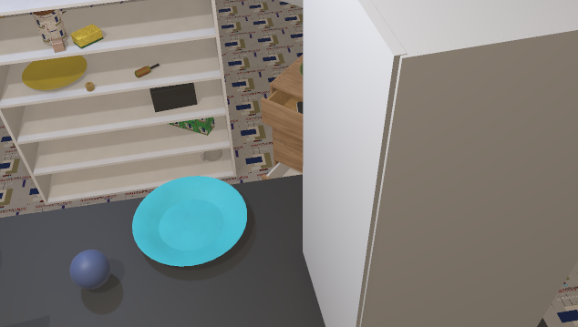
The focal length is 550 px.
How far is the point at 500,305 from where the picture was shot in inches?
27.66

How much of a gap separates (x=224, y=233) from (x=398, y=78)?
2.180ft

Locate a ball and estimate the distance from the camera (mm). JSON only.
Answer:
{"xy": [90, 269], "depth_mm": 894}

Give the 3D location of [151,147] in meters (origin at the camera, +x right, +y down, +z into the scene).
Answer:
(-0.553, -0.066, 2.200)

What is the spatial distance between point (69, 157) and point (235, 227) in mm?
1404

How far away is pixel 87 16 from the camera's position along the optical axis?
1933 mm

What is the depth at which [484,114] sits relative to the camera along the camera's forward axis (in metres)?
0.448

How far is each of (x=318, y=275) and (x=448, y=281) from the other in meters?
0.272

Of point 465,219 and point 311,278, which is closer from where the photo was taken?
point 465,219

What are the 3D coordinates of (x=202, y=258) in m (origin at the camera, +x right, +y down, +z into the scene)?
(-0.151, 0.166, 0.958)

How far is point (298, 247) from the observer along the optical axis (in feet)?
3.257

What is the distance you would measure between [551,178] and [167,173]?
6.418 feet

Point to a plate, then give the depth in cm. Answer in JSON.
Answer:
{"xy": [190, 220], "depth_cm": 103.3}

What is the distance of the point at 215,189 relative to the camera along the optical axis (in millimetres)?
1074

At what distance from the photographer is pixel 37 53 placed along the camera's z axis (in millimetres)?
1778

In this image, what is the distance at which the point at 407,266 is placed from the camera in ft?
1.924

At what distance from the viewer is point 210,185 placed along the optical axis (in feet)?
3.543
